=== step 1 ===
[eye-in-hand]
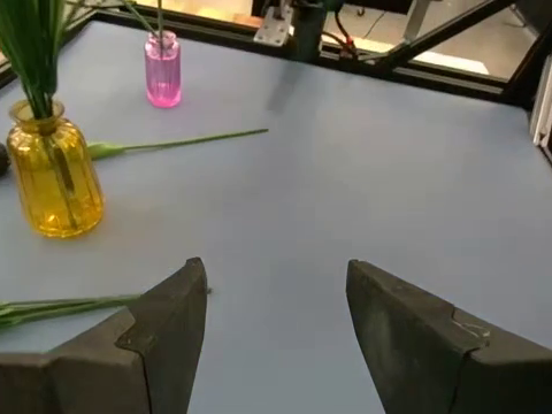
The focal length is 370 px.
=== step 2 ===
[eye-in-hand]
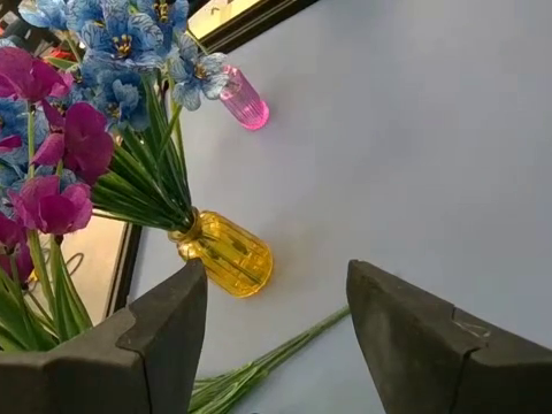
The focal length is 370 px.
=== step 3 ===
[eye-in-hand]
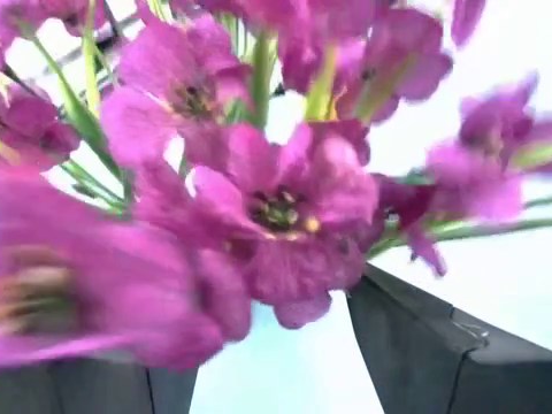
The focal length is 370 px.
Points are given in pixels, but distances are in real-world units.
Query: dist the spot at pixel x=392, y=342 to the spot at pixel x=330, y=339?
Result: 10.7 in.
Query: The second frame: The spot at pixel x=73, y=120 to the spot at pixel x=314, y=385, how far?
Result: 10.6 in.
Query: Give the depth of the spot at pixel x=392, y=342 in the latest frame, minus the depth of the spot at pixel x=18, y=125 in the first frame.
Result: -6.8 in.
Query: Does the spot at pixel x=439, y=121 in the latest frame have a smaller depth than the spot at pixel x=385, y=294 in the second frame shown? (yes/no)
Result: No.
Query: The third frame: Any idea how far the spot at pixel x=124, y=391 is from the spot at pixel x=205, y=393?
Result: 11.9 in.
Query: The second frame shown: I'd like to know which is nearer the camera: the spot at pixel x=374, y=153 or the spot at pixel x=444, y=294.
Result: The spot at pixel x=444, y=294.
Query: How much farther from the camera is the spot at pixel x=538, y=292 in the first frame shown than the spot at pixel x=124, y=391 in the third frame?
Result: 12.5 in.
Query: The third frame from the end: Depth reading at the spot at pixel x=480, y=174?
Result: 19.4 in.
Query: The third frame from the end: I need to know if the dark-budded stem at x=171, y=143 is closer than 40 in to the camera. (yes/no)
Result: Yes.
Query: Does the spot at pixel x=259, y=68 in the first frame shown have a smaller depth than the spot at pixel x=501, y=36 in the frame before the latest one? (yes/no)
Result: No.
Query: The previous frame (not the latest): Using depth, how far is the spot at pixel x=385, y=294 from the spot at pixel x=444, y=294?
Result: 9.4 in.
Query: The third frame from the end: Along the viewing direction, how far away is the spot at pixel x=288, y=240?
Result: 14.0 in.
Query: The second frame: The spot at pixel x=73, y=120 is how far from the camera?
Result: 5.6 in.
